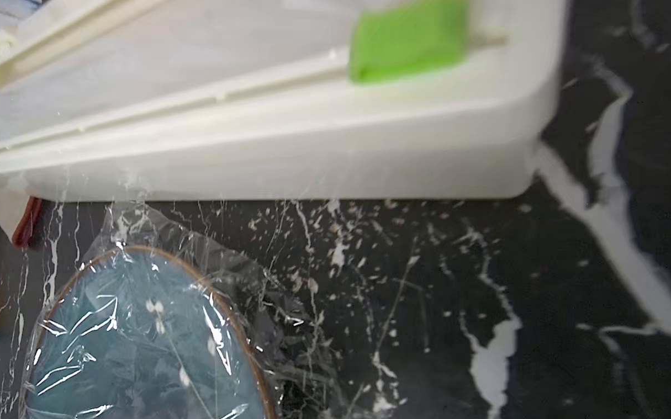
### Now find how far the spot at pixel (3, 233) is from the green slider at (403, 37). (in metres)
0.446 m

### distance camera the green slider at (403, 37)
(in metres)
0.080 m

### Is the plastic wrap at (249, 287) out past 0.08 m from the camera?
yes

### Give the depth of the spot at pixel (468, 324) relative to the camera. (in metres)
0.145 m

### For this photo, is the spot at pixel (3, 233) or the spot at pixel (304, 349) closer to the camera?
the spot at pixel (304, 349)

